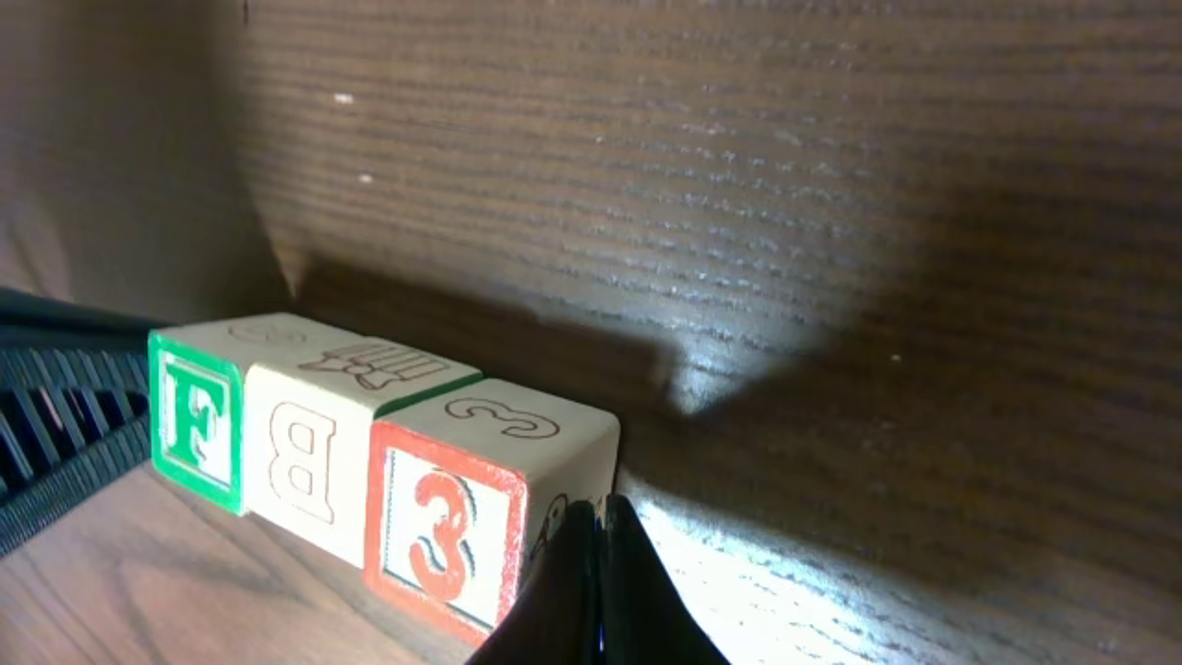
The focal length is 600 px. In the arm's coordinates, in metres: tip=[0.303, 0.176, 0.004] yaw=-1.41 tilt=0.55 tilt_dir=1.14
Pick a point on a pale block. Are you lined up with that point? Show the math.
Pale block: pixel (490, 453)
Spot straight below the gripper: (626, 510)
Offset right in the image: about -0.008 m
Offset up in the image: about 0.019 m
Image right, in the arm's axes = (cos(yaw), sin(yaw)) = (cos(-1.41), sin(-1.41)) = (0.160, -0.987)
Image up, in the arm's axes = (-sin(yaw), cos(yaw)) = (0.987, 0.160)
Move = offset right * image right + offset up * image up = -0.008 * (0.160, -0.987) + 0.019 * (0.987, 0.160) = (0.017, 0.011) m
New position = tip + move = (0.303, 0.176) + (0.017, 0.011) = (0.320, 0.187) m
Distance to move = sqrt(0.017^2 + 0.011^2) = 0.02025 m
Lined up (within 0.02 m)? 0.02025 >= 0.02, so no
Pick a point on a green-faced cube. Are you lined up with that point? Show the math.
Green-faced cube: pixel (204, 353)
Spot straight below the gripper: (626, 510)
Offset right in the image: about -0.070 m
Offset up in the image: about 0.028 m
Image right, in the arm's axes = (cos(yaw), sin(yaw)) = (cos(-1.41), sin(-1.41)) = (0.160, -0.987)
Image up, in the arm's axes = (-sin(yaw), cos(yaw)) = (0.987, 0.160)
Move = offset right * image right + offset up * image up = -0.070 * (0.160, -0.987) + 0.028 * (0.987, 0.160) = (0.016, 0.074) m
New position = tip + move = (0.303, 0.176) + (0.016, 0.074) = (0.319, 0.250) m
Distance to move = sqrt(0.016^2 + 0.074^2) = 0.076 m
Lined up (within 0.02 m)? 0.076 >= 0.02, so no
